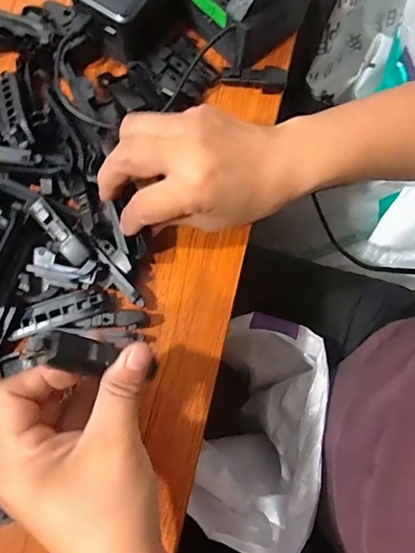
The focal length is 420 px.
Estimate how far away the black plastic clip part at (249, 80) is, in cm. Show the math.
Endpoints: (219, 80), (286, 80)
True size ≈ 5.3 cm
Size in the image = 286 − 219 = 67 px
Depth = focal length × true size / size in the image = 420 × 5.3 / 67 = 33.2 cm
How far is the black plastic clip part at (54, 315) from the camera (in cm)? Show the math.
Endpoints: (10, 336), (111, 302)
True size ≈ 7.0 cm
Size in the image = √((111 − 10)² + (336 − 302)²) = 107 px
Depth = focal length × true size / size in the image = 420 × 7.0 / 107 = 27.5 cm
